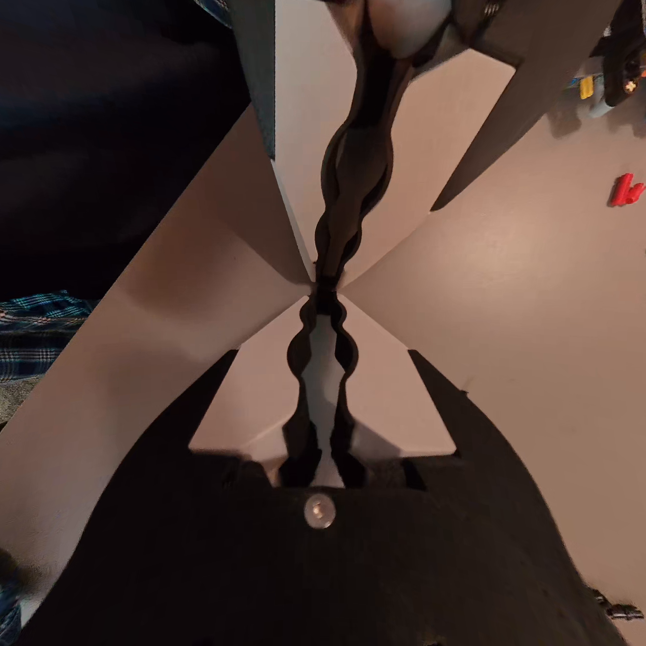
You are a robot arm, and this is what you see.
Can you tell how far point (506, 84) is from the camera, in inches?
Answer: 2.8 inches.
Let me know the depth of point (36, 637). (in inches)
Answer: 1.5 inches.
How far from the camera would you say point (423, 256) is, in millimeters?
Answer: 151 millimeters.
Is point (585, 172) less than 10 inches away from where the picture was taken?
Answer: Yep.
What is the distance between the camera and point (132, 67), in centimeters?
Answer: 12.6 centimeters.
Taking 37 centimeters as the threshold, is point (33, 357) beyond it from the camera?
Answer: Nope.
